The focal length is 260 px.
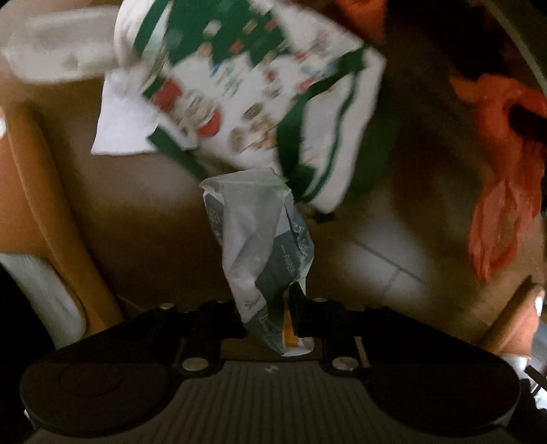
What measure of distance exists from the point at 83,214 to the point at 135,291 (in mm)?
95

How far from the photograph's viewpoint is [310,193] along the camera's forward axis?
188mm

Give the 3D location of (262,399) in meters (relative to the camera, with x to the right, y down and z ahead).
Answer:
(-0.002, 0.039, 0.049)

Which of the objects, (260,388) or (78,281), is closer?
(260,388)

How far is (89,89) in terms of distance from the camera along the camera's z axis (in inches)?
6.59

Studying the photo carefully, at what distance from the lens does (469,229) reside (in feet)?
0.771

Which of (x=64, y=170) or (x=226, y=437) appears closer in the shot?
(x=226, y=437)

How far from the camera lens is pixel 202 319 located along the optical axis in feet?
0.274

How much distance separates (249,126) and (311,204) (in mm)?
81

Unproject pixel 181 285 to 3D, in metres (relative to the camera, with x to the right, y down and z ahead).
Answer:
(-0.086, 0.057, 0.234)

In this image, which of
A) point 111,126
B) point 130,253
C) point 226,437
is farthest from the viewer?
point 130,253

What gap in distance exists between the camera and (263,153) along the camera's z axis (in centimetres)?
16.1

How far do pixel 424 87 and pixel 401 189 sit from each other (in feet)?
0.346

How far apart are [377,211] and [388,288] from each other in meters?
0.089

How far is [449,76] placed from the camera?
179mm

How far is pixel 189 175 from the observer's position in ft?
0.662

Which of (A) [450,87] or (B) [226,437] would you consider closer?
(B) [226,437]

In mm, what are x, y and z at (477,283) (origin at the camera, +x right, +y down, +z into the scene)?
(288, 78, 263)

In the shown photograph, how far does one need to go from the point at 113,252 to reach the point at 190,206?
9.6 centimetres

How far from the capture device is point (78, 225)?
20.6 centimetres

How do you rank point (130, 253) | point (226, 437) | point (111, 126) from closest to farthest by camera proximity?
point (226, 437)
point (111, 126)
point (130, 253)

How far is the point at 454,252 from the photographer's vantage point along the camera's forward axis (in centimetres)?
24.2
